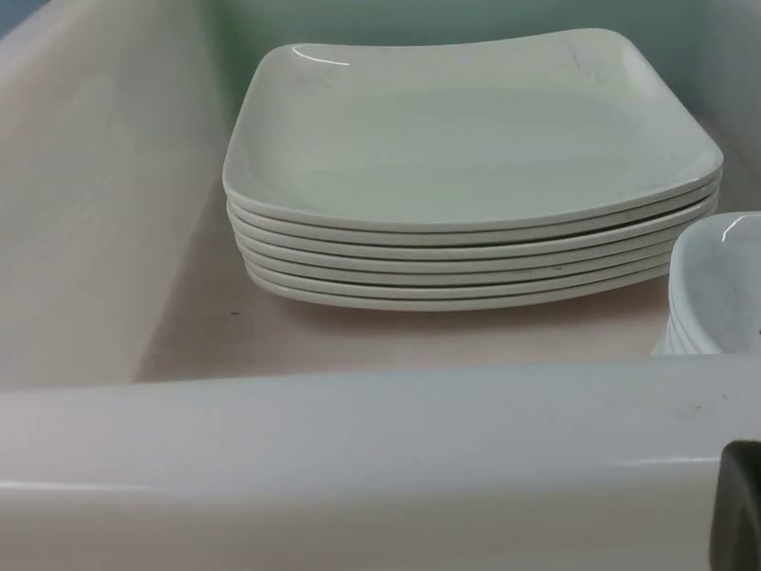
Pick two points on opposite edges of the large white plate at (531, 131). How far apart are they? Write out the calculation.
Real span ≈ 23.6 cm
Edge pixels: (229, 145), (695, 121)
Span in the image = √((695 - 229)² + (145 - 121)²) = 467 px
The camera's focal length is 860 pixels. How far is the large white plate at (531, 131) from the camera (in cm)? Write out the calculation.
Distance from the camera = focal length · real span / span in the image = 860 · 23.6 / 467 = 43.5 cm
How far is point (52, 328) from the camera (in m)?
0.32
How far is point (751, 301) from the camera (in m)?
0.30
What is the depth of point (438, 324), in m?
0.40
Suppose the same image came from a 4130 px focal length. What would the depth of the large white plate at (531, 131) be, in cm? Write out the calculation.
Distance from the camera = focal length · real span / span in the image = 4130 · 23.6 / 467 = 208.7 cm
